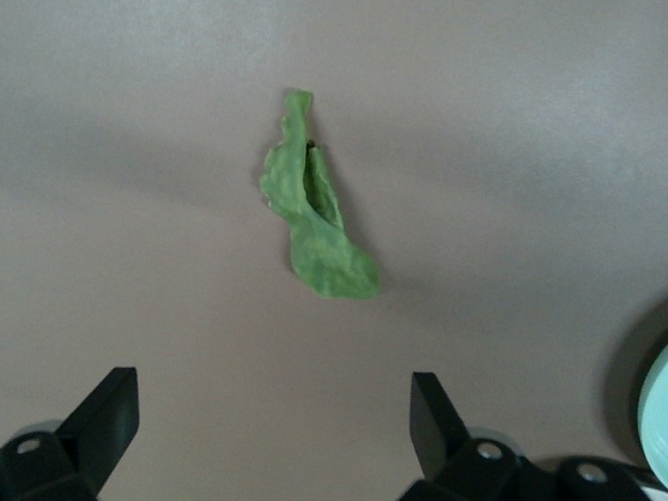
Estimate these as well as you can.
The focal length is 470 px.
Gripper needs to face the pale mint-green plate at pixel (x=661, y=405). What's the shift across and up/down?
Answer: 274 mm to the right and 91 mm down
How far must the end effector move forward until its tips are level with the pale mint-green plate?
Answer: 170 mm
